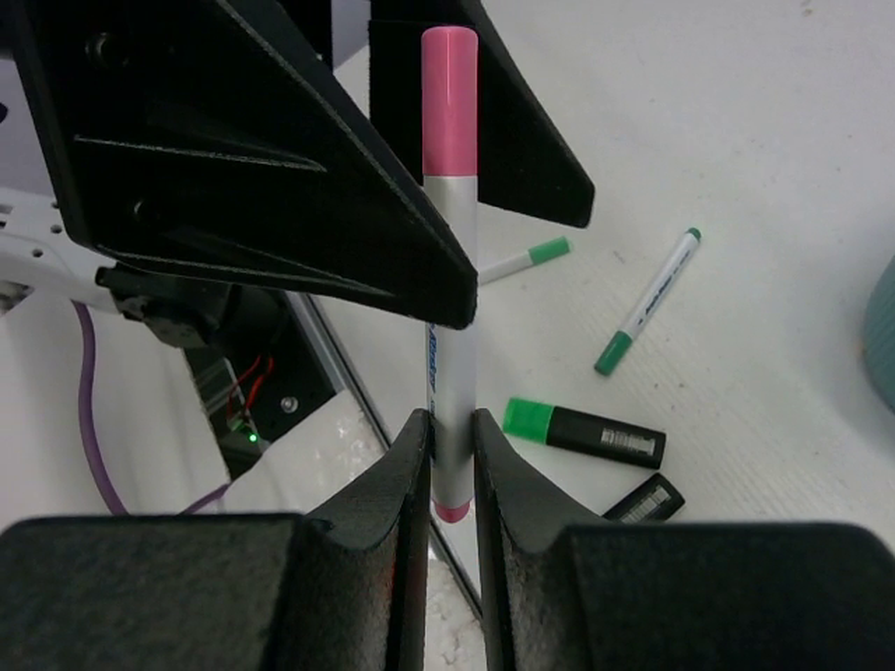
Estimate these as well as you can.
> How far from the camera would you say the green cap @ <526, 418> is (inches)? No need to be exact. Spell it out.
Fifteen inches.
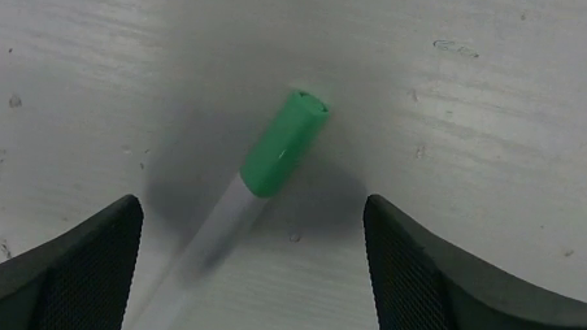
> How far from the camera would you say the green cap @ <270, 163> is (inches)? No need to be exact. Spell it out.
Six inches.
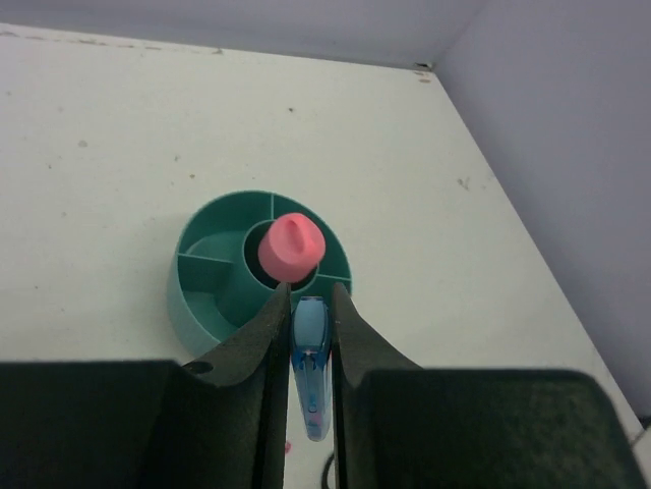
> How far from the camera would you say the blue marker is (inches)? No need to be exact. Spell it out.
Five inches.
